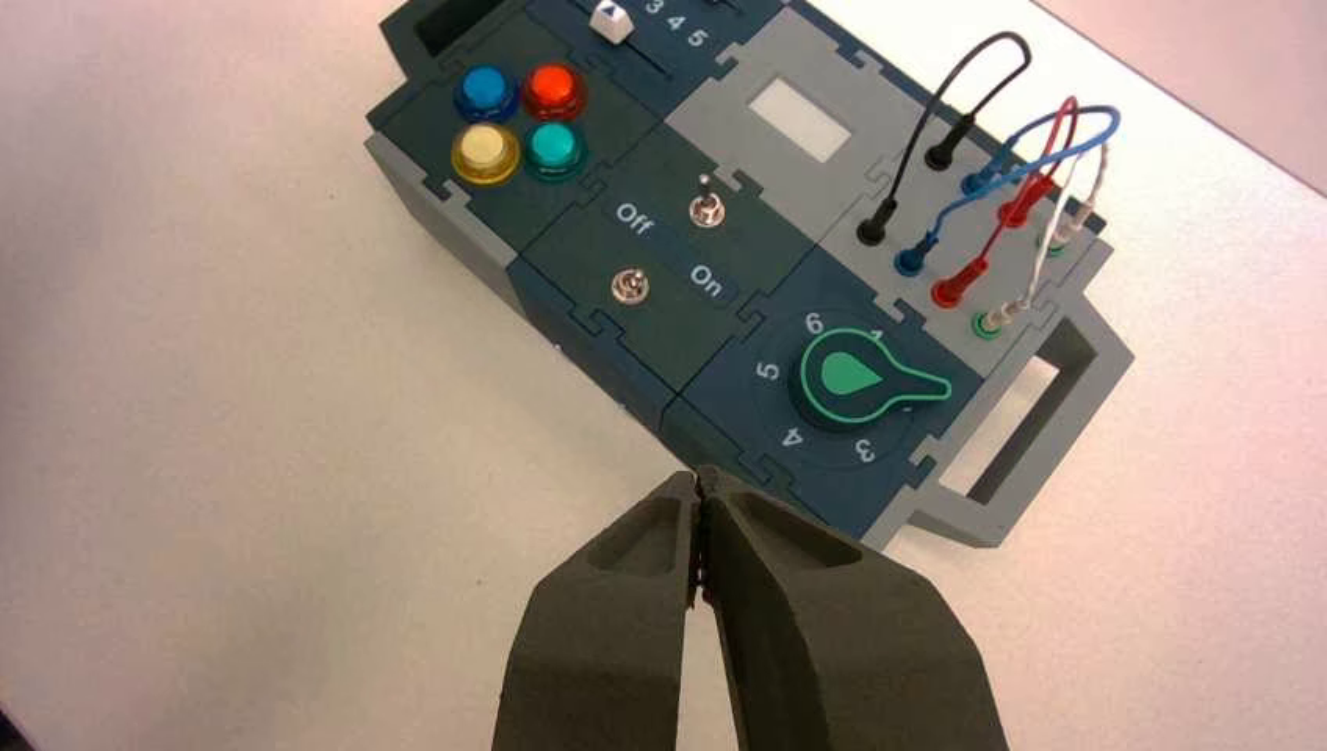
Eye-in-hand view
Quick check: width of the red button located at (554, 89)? about 2.9 cm
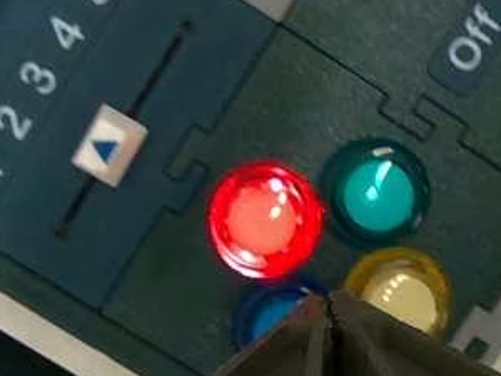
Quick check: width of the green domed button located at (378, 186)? about 2.1 cm
